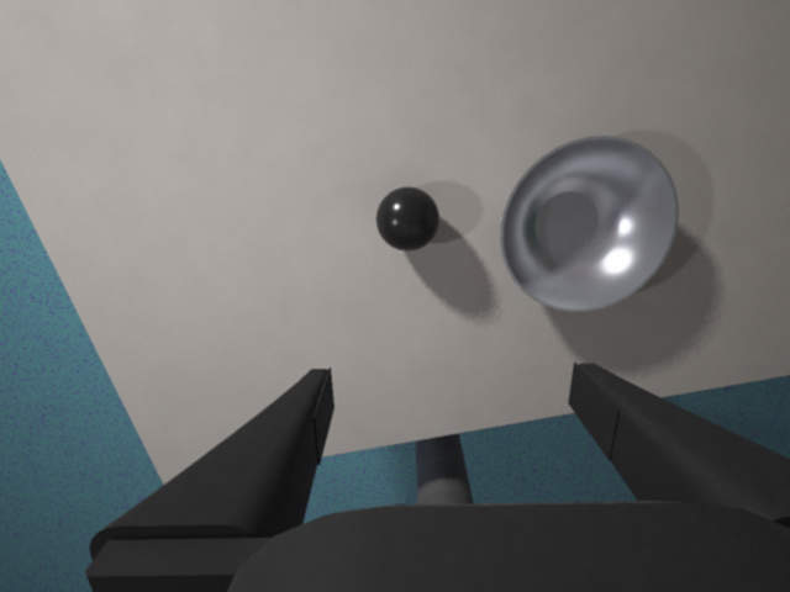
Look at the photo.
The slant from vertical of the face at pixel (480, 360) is 90 degrees.
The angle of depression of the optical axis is 73 degrees.
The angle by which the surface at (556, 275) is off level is 41 degrees.
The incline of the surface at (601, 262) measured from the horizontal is 40 degrees.
